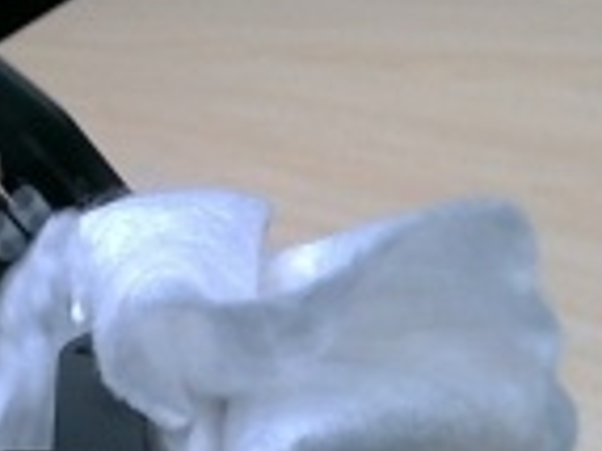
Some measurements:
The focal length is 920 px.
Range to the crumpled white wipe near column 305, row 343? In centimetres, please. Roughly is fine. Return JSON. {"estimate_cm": 9}
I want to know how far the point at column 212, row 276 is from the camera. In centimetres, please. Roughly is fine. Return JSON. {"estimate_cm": 9}
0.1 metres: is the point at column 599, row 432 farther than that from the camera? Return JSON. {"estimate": true}
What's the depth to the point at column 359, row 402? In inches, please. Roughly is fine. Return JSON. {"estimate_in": 3}
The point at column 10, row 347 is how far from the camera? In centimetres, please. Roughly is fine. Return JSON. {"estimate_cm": 9}
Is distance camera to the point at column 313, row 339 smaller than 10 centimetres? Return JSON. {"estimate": true}
